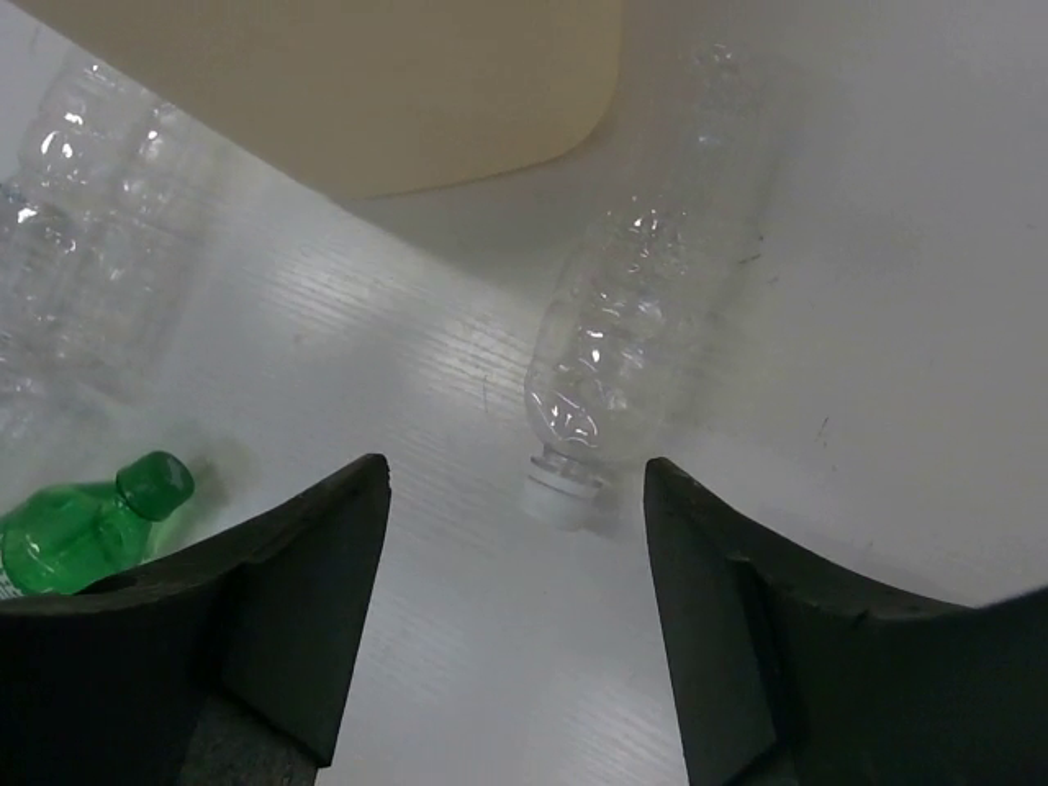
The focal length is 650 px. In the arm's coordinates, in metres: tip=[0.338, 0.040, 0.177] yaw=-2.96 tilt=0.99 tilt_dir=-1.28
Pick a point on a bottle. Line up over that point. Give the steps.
Bottle: at (642, 279)
Spot straight below the gripper: (579, 465)
Gap right in the picture ≈ 0.030 m
Gap up in the picture ≈ 0.089 m
Picture right, in the arm's axes = (cos(yaw), sin(yaw)) = (cos(-2.96), sin(-2.96)) = (-0.984, -0.181)
Picture up, in the arm's axes = (-sin(yaw), cos(yaw)) = (0.181, -0.984)
Move = gap right * picture right + gap up * picture up = 0.030 * (-0.984, -0.181) + 0.089 * (0.181, -0.984) = (-0.013, -0.093) m
Target = tip + move = (0.338, 0.040) + (-0.013, -0.093) = (0.325, -0.053) m
Distance to move = sqrt((-0.013)^2 + (-0.093)^2) = 0.094 m
Lined up before the move (within 0.02 m)? 0.094 >= 0.02, so no
